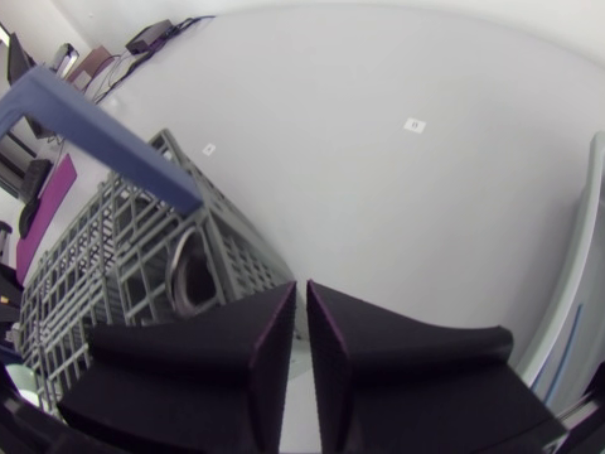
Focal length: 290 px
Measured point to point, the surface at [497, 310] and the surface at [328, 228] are 14.3 centimeters apart.
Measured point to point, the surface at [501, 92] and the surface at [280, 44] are 33.7 centimeters apart.
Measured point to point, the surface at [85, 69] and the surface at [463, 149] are 233.5 centimeters apart.
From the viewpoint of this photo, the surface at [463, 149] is 21.3 centimeters away.
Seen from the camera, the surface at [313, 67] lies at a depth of 33.3 centimeters.
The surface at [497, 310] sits 15.6 centimeters from the camera.
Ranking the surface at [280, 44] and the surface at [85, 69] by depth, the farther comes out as the surface at [85, 69].
